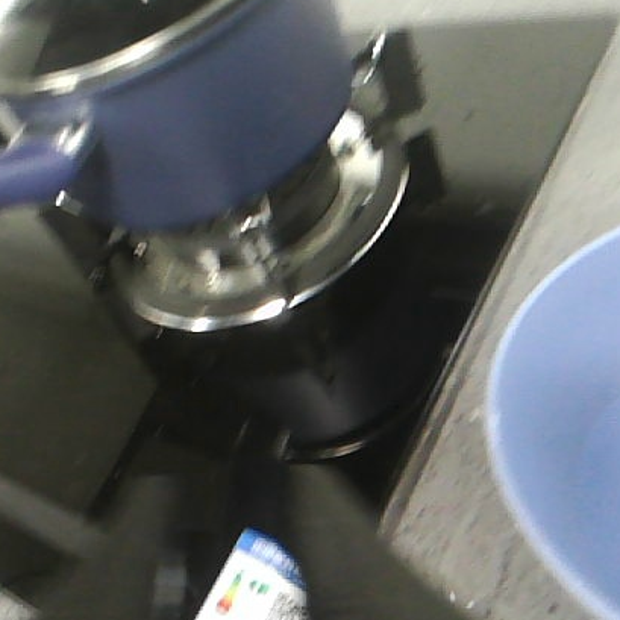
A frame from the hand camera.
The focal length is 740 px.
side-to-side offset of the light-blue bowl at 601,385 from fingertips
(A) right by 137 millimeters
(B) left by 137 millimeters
A
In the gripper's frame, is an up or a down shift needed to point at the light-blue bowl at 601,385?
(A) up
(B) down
B
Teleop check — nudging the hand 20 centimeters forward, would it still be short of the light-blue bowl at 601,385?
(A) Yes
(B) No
B
